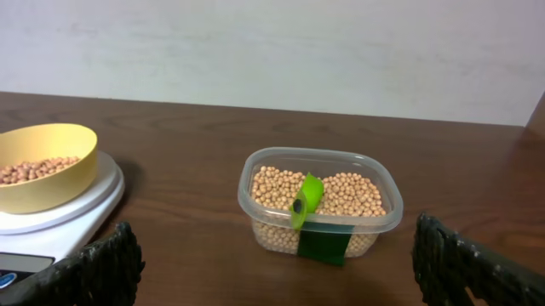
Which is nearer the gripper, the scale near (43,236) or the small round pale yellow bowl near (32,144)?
The scale

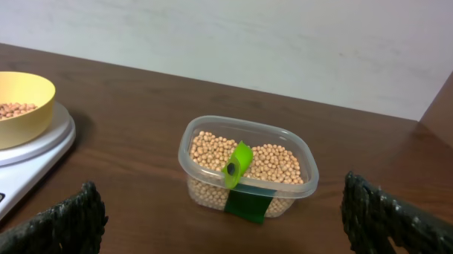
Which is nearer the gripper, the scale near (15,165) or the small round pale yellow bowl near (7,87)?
The scale

